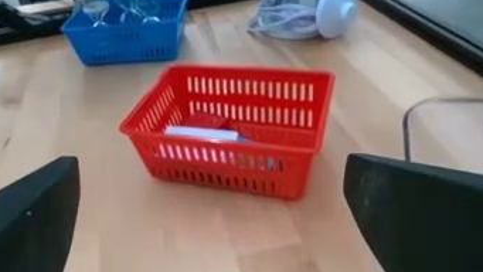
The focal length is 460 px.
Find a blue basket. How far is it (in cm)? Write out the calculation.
Location: (131, 41)
Edges: (66, 34), (183, 25)
Apparent span = sqrt((183 - 66)^2 + (34 - 25)^2) = 117 px
Actual span ≈ 14.6 cm
Distance from the camera = focal length * actual span / apparent span = 460 * 14.6 / 117 = 57.4 cm
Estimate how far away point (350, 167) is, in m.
0.107
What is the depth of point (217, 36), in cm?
62.8
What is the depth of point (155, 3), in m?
0.586
